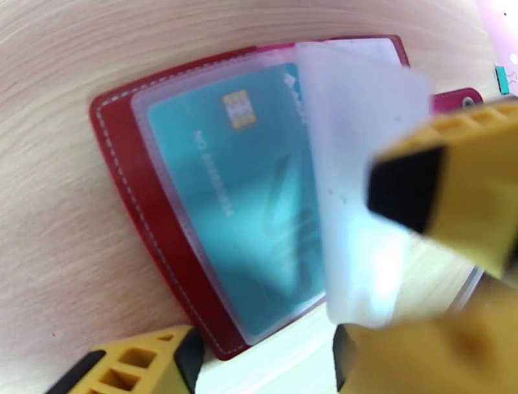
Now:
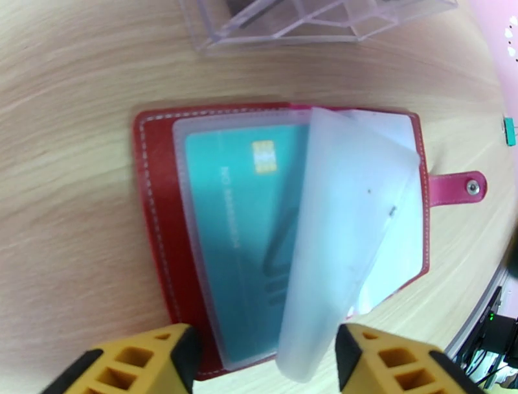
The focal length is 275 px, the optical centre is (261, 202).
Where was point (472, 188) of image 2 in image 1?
[468, 104]
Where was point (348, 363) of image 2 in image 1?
on the gripper
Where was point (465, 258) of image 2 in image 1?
hidden
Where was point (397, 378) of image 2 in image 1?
on the gripper
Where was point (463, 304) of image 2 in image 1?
hidden
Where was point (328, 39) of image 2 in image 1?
out of view
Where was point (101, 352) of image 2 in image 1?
on the gripper
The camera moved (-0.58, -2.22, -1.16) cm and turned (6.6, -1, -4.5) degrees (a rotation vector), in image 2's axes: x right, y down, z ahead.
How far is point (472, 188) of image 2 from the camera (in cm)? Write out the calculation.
Match in image 1: (468, 104)
Lens distortion: too large to triangulate
Depth by eye ≈ 11.6 cm
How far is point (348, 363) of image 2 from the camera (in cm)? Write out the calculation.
Match in image 1: it moves with the camera, so can't triangulate
Depth by eye ≈ 7.6 cm
